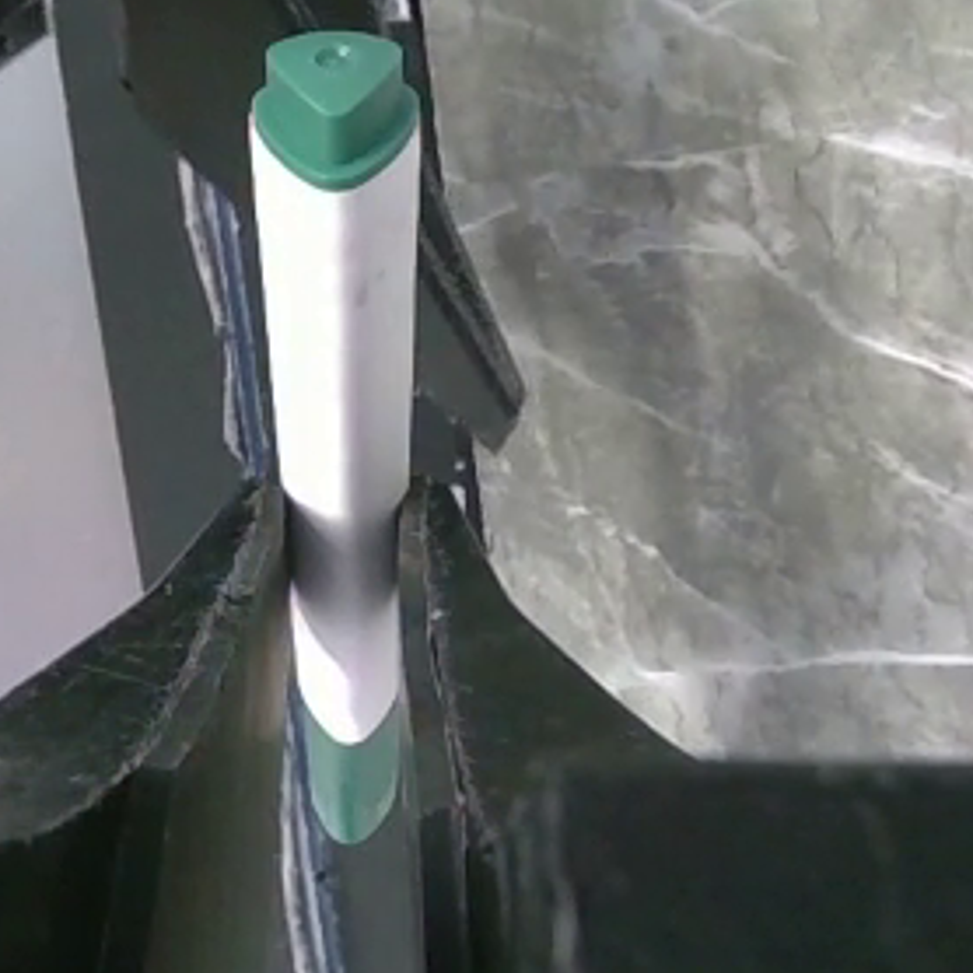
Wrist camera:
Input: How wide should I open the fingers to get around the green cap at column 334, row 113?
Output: 0.012 meters
